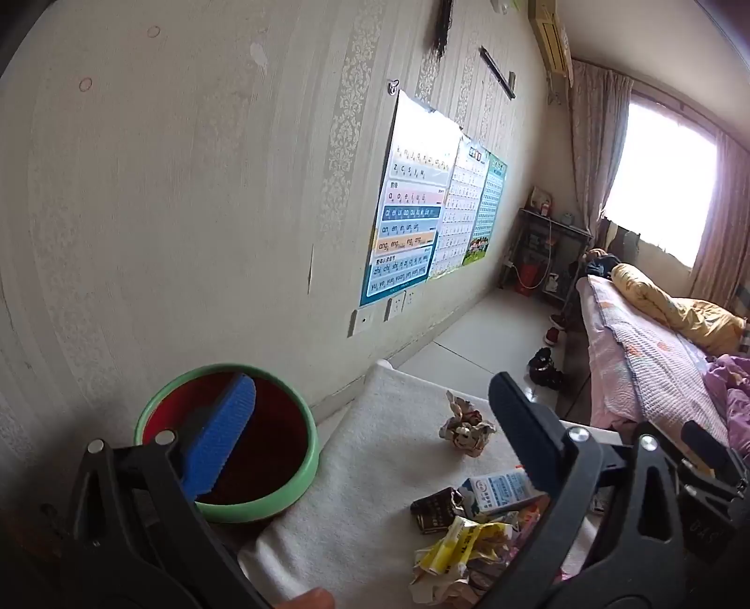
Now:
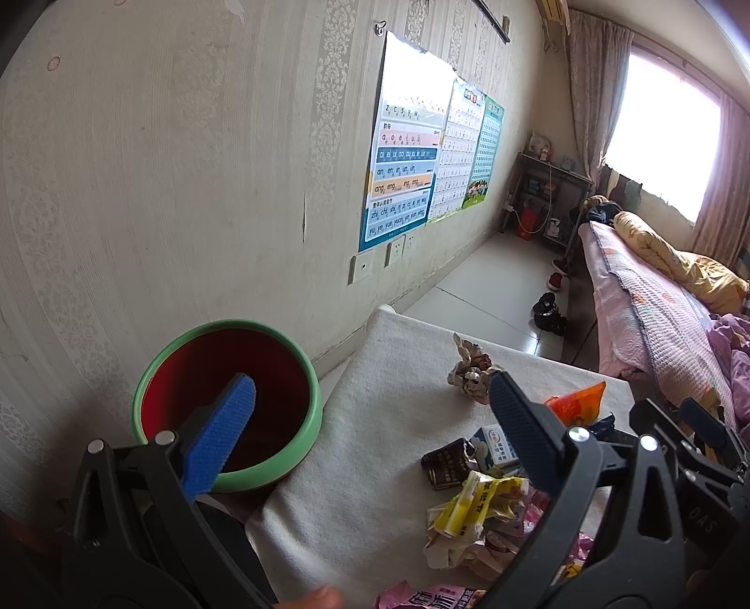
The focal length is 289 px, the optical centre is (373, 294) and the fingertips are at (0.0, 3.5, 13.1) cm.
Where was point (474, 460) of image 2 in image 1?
[461, 508]
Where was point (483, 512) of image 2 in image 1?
[467, 553]
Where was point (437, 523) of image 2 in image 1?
[422, 562]
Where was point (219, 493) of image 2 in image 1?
[214, 522]
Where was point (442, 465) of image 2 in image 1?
[431, 511]
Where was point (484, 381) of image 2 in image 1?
[474, 436]
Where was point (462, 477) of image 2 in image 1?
[448, 522]
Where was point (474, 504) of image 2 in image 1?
[458, 546]
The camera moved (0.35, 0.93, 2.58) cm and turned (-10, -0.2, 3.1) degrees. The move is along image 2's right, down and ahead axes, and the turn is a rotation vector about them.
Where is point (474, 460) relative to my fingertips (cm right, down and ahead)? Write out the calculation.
Same point in image 1: (461, 508)
Lens distortion: too large to triangulate
Depth by eye ≈ 25.4 cm
Right of the camera ≈ 10.7 cm
Down from the camera ≈ 17.6 cm
Offset = (right, down, depth) - fingertips = (10.7, 17.6, 25.4) - (0.0, 3.5, 13.1) = (10.7, 14.1, 12.3) cm
Between the fingers? no
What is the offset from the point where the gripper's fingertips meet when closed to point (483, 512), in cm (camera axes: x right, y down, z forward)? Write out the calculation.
Same point in image 1: (467, 553)
Lens distortion: too large to triangulate
Depth by eye ≈ 17.0 cm
Right of the camera ≈ 8.9 cm
Down from the camera ≈ 17.6 cm
Offset = (right, down, depth) - fingertips = (8.9, 17.6, 17.0) - (0.0, 3.5, 13.1) = (8.9, 14.1, 3.9) cm
Between the fingers? no
